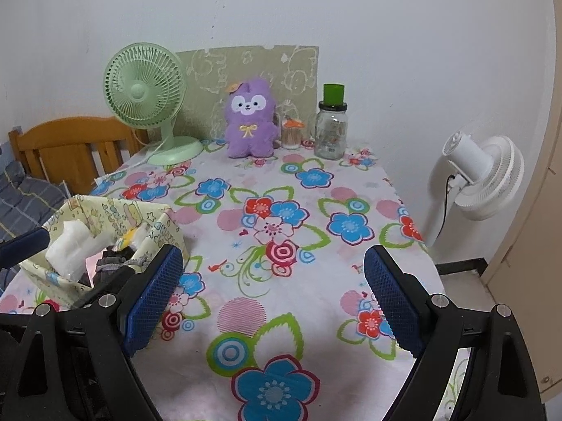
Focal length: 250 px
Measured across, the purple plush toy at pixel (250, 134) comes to 12.6 centimeters.
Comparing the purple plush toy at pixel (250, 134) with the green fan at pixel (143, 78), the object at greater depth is the purple plush toy.
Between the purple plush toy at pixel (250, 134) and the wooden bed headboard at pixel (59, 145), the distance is 87.1 centimeters.
